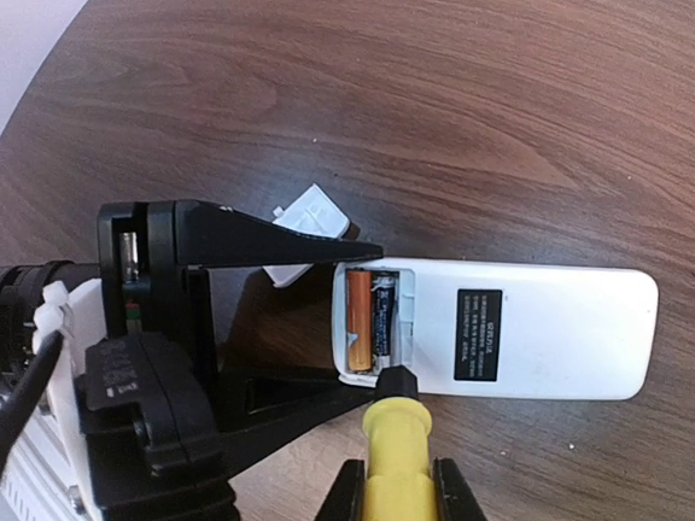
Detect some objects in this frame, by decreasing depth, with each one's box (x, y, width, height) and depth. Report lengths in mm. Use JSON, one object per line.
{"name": "orange battery", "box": [346, 270, 27, 101], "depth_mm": 162}
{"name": "black battery", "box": [372, 273, 25, 86], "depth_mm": 160}

